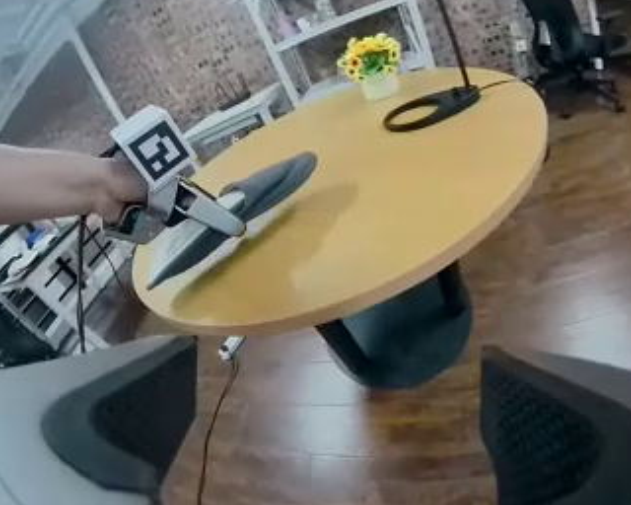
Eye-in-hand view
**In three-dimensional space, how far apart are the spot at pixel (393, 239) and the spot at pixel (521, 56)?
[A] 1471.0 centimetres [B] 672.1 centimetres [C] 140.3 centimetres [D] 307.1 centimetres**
D

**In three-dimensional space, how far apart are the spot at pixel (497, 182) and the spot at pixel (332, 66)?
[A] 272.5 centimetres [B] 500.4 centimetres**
A

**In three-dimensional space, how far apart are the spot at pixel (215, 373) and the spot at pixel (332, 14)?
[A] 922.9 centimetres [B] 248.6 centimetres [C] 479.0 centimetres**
B

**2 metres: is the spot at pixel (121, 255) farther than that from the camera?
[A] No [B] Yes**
B

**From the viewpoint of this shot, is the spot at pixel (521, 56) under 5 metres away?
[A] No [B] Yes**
B

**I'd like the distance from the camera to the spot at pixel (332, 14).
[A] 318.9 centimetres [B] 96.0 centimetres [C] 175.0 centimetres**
C

